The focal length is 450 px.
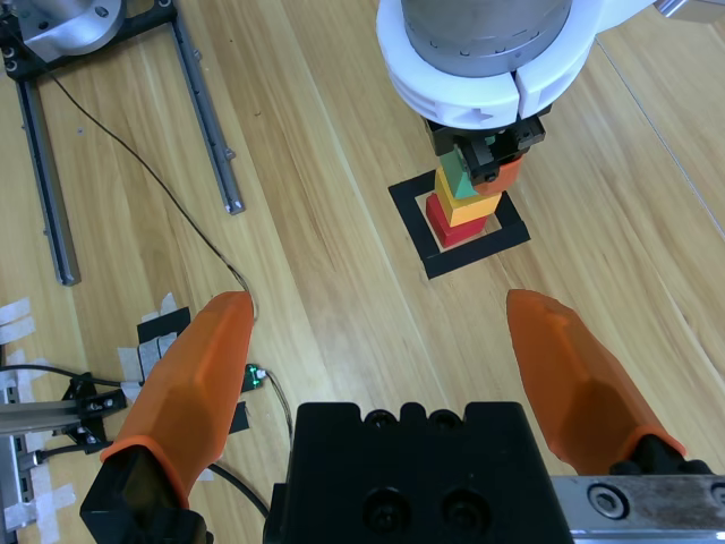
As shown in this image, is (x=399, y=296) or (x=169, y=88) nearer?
(x=399, y=296)

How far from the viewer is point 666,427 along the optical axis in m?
0.365

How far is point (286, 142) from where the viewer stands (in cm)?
46.6

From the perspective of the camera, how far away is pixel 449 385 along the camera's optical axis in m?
0.393

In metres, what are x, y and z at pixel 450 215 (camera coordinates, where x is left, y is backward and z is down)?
(-0.071, -0.359, -0.053)

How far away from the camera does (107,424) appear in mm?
421

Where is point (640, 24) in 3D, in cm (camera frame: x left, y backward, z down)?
(-28.3, -44.7, -26.2)

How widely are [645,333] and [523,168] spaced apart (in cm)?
18.5

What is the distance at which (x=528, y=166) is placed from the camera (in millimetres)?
428

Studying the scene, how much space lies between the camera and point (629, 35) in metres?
0.446

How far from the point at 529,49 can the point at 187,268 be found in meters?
0.377

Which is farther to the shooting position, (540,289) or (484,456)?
(540,289)

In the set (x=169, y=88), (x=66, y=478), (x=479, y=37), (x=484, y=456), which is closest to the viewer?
(x=484, y=456)

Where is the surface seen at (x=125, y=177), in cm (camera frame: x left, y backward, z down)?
(25.8, -48.0, -11.3)

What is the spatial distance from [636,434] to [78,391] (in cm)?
46.5

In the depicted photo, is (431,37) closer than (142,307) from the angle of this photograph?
Yes

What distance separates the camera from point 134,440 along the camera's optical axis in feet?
0.274

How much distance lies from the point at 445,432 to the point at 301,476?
0.026 meters

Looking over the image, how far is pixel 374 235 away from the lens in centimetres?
43.2

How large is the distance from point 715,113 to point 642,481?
1.596 feet

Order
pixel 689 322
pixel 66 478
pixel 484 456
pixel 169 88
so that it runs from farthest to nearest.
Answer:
pixel 169 88 → pixel 66 478 → pixel 689 322 → pixel 484 456

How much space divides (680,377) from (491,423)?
38.6 cm

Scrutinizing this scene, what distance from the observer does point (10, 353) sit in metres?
0.450
